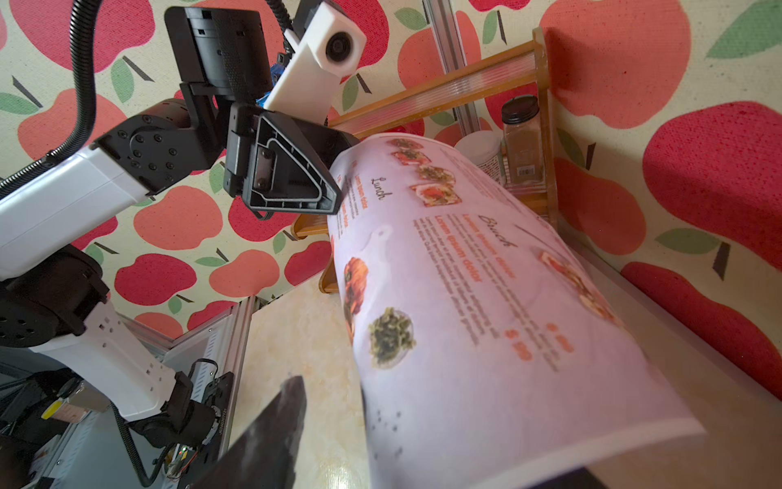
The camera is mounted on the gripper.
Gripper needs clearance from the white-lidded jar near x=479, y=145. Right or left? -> left
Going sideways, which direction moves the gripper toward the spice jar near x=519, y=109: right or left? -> right
